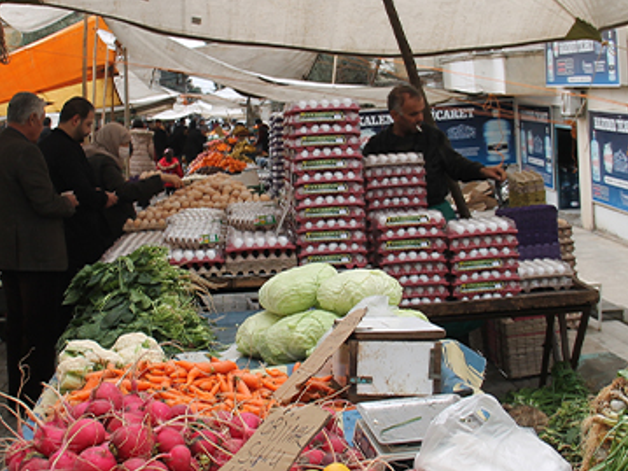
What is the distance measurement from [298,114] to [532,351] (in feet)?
9.51

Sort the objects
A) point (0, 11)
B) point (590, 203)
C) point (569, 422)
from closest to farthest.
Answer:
point (569, 422), point (0, 11), point (590, 203)

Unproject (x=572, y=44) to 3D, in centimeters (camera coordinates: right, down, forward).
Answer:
(515, -379, 1792)

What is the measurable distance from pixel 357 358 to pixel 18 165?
125 inches

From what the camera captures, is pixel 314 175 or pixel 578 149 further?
pixel 578 149

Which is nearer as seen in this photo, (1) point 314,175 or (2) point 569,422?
(2) point 569,422

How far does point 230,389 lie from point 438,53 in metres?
4.51

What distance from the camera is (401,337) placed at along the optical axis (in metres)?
3.90

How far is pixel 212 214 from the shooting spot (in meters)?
8.59

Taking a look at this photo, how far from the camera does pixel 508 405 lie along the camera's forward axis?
6.21m

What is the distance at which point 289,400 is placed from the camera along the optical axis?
3.49m

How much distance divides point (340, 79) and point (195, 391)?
1076 inches

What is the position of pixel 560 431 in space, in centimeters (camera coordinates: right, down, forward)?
(144, 115, 522)

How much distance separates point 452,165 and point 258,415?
14.0 ft

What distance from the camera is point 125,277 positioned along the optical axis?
5672 mm

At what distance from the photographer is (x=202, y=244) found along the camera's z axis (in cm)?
697

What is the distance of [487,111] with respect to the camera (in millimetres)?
23579

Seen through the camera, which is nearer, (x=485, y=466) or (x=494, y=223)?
(x=485, y=466)

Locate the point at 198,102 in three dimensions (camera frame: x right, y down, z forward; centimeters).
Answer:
(-532, -611, 4115)

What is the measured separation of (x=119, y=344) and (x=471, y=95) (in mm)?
18591

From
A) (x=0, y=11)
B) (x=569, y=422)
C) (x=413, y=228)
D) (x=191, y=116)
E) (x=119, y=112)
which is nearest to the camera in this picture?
(x=569, y=422)

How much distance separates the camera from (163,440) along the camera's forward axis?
2.94 metres

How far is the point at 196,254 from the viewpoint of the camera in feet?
22.3
